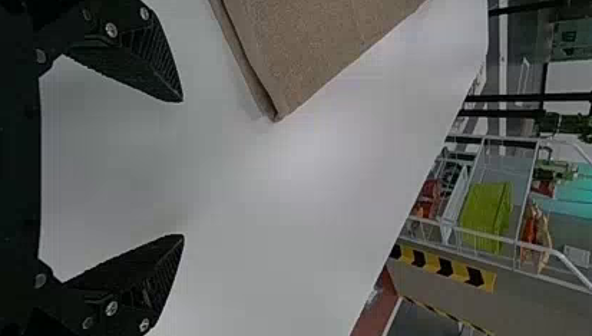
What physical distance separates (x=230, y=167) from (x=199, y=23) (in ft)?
0.42

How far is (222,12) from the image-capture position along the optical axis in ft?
0.89

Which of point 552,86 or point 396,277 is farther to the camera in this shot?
point 552,86

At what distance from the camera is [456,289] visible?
222.9cm

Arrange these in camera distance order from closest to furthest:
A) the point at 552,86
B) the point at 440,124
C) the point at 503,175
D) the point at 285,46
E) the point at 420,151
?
the point at 285,46 → the point at 420,151 → the point at 440,124 → the point at 503,175 → the point at 552,86

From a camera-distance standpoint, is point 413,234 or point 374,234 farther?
point 413,234

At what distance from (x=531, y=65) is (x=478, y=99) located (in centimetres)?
705.7

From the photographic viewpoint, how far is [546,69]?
8487mm

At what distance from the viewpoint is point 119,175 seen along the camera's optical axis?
0.23 meters

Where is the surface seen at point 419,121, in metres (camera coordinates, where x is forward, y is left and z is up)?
(0.643, -0.257, 0.097)

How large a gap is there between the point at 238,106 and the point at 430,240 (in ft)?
7.39

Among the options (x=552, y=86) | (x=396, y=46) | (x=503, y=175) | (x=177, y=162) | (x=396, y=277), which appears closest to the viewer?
(x=177, y=162)

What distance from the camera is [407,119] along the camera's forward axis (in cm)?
60.1

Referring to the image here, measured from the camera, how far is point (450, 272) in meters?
2.15

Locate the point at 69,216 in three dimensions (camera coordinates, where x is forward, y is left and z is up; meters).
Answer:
(0.210, 0.152, -0.032)

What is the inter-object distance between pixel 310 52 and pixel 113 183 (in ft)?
0.80

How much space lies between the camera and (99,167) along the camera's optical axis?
21.9 centimetres

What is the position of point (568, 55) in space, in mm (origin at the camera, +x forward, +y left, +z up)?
(8147, -7318, 3023)

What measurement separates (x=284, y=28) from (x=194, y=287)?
27.3cm

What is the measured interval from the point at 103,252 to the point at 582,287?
191.9 centimetres

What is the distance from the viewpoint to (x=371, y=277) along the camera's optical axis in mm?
569

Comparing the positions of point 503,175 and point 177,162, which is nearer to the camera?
point 177,162

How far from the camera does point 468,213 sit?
1.66 metres
